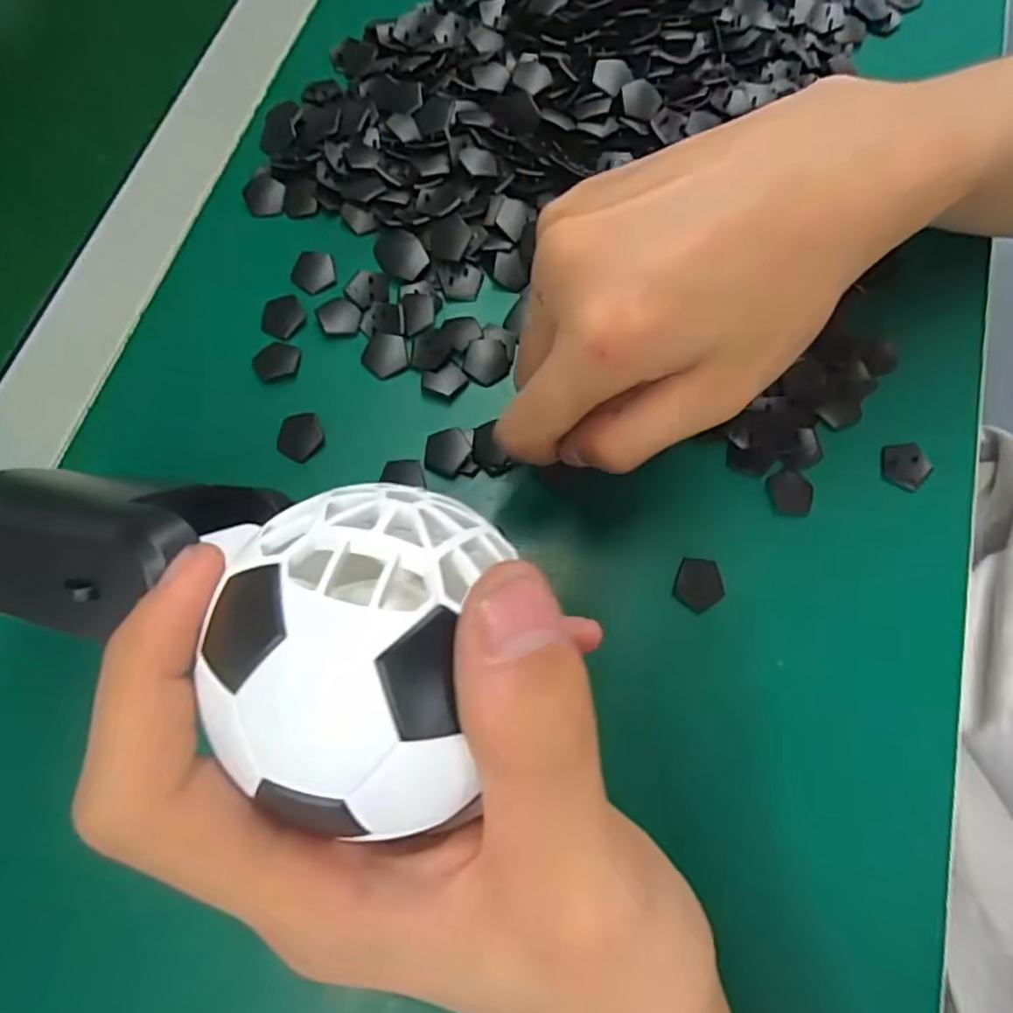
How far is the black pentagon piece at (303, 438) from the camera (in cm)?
24.4
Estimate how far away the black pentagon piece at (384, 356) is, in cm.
25.8
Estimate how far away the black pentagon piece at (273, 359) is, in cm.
25.5
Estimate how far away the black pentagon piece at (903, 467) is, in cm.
24.6
